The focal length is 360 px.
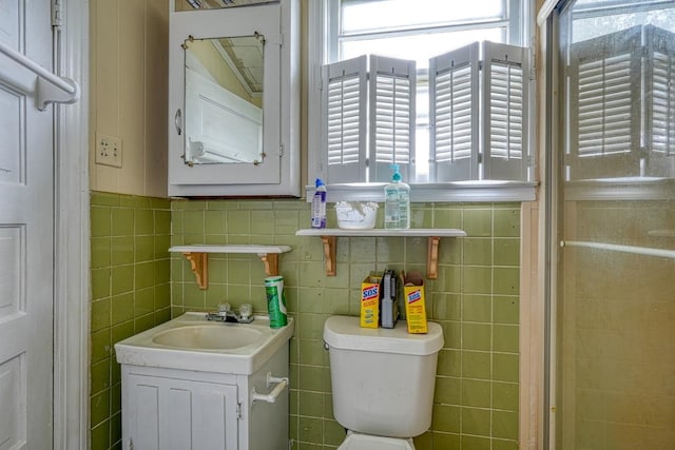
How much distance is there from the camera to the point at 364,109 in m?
1.37

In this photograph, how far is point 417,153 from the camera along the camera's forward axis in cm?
144

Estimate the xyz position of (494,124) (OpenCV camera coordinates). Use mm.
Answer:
(561, -359, 1293)

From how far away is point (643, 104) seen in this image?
0.81 metres

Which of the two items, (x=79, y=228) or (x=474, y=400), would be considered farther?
(x=474, y=400)

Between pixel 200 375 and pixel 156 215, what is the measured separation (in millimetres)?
709

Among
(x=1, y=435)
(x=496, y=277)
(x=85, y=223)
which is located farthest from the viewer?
(x=496, y=277)

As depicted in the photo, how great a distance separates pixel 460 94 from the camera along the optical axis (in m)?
1.33

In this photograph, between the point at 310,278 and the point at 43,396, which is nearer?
the point at 43,396

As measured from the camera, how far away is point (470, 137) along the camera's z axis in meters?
1.30

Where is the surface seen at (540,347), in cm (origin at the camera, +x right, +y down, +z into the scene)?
(75, 45, 133)

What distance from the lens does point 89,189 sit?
115 centimetres

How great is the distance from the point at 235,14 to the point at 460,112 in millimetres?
929

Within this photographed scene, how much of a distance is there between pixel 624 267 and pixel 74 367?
1566 millimetres

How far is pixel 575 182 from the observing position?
3.72ft

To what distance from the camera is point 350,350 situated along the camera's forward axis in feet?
4.02

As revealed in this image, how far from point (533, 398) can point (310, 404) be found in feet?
2.81

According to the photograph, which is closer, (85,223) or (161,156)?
(85,223)

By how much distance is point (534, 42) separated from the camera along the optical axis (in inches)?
52.8

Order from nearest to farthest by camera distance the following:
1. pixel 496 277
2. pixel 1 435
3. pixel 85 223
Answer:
pixel 1 435, pixel 85 223, pixel 496 277

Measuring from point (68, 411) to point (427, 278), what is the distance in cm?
126

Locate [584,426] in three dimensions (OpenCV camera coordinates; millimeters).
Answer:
(736, 600, 1075)

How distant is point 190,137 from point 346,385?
43.0 inches
